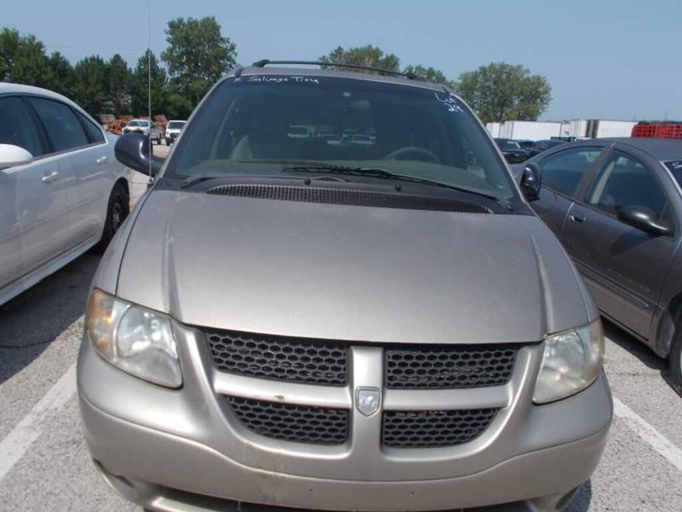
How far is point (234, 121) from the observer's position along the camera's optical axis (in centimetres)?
316

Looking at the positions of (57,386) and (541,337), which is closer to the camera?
(541,337)

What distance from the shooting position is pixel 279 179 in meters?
2.69

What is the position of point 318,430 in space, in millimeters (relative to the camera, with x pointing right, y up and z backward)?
(-66, -514, -1795)

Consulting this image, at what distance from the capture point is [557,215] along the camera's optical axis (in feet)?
17.4

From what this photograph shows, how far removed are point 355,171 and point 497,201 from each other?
67cm

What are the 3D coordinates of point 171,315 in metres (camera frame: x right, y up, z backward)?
(-0.53, -0.18, -1.88)

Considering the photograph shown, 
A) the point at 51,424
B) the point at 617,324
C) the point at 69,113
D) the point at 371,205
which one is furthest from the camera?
the point at 69,113

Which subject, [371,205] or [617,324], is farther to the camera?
[617,324]

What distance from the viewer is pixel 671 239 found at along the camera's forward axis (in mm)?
3982

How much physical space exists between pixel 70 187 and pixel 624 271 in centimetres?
424

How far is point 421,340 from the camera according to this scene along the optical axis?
183 centimetres

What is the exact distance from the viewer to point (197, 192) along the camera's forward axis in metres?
2.54

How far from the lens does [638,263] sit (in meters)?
4.18

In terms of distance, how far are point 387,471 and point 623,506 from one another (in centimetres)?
145

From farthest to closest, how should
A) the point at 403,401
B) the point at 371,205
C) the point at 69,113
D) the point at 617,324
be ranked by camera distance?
1. the point at 69,113
2. the point at 617,324
3. the point at 371,205
4. the point at 403,401

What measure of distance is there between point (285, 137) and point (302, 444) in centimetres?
173

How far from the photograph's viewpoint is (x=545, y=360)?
1955mm

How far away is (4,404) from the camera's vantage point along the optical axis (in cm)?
319

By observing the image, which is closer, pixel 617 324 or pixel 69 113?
pixel 617 324

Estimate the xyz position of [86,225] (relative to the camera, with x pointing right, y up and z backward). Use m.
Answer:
(-2.20, 0.26, -5.26)

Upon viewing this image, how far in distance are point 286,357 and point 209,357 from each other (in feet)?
0.77

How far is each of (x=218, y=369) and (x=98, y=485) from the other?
1.13 meters
